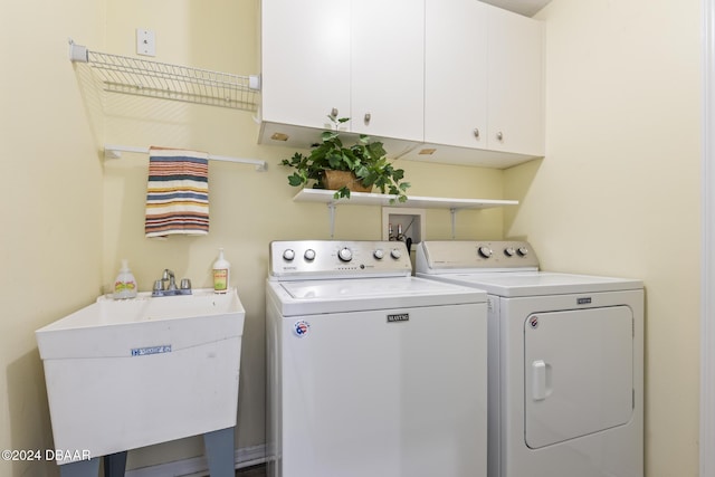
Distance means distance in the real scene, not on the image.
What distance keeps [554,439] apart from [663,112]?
1449 mm

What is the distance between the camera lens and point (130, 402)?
907mm

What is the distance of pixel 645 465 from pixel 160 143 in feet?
8.85

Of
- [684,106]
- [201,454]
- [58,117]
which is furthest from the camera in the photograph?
[201,454]

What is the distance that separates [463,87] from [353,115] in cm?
66

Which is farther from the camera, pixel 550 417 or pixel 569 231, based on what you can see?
pixel 569 231

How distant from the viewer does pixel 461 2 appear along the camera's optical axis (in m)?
1.68

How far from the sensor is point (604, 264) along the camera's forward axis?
1586 mm

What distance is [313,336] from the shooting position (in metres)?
0.97

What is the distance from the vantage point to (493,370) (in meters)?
1.24

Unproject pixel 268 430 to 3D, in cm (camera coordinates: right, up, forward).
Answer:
(-42, -90, 148)

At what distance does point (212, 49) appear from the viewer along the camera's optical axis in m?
1.61

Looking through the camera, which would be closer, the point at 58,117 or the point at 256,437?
the point at 58,117

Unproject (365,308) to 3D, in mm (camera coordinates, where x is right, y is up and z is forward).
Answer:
(27, -230, 1029)

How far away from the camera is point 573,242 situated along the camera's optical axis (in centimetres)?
174

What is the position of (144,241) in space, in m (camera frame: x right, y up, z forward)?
(-1.02, -0.02, 1.51)

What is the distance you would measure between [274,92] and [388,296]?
3.26ft

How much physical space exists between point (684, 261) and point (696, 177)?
13.5 inches

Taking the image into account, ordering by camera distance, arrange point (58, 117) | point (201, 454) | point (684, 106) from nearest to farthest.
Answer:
point (58, 117), point (684, 106), point (201, 454)

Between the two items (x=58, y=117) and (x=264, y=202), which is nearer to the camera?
(x=58, y=117)

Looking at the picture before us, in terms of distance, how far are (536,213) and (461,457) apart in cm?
146

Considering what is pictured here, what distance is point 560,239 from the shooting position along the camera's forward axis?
1.82 meters

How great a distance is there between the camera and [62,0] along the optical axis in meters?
1.11
